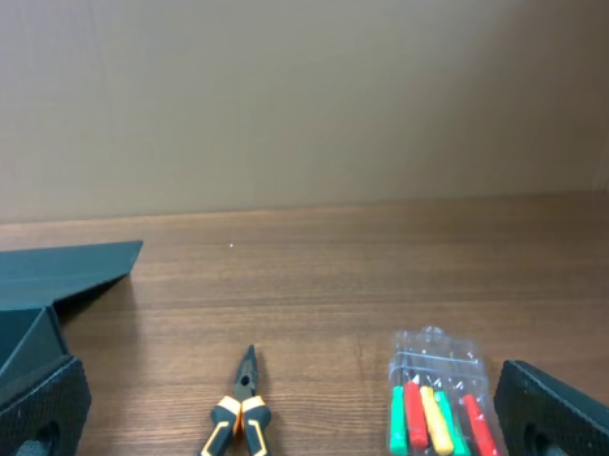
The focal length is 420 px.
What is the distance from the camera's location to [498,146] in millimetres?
625

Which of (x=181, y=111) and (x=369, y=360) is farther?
(x=181, y=111)

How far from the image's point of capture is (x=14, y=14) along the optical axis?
49.5 cm

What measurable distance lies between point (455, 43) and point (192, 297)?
1.504ft

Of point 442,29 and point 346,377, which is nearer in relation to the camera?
point 346,377

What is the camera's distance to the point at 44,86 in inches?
21.09

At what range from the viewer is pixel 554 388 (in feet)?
0.26

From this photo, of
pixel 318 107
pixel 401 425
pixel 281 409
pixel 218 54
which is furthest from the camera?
pixel 318 107

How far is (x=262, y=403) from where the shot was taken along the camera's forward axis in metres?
0.30

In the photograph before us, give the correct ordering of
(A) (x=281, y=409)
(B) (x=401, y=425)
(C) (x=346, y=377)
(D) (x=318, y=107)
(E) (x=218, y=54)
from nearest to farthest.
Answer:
(B) (x=401, y=425) → (A) (x=281, y=409) → (C) (x=346, y=377) → (E) (x=218, y=54) → (D) (x=318, y=107)

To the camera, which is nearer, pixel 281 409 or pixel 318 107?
pixel 281 409

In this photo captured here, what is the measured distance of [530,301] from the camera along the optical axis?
427 mm

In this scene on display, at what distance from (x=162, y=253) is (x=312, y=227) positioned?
19.8cm

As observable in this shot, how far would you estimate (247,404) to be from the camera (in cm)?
29.9

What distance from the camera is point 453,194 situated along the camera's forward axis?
656 mm

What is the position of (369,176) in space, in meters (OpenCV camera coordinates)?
(0.096, -0.076, 0.631)

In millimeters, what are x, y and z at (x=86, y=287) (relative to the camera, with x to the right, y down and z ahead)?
(-206, 56, 394)

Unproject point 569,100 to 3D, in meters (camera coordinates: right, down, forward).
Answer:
(0.374, -0.180, 0.600)

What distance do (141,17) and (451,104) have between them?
0.42m

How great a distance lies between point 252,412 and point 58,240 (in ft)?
1.38

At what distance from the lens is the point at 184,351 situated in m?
0.37

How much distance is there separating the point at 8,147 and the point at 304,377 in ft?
1.71

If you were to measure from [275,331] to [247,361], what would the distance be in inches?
2.24
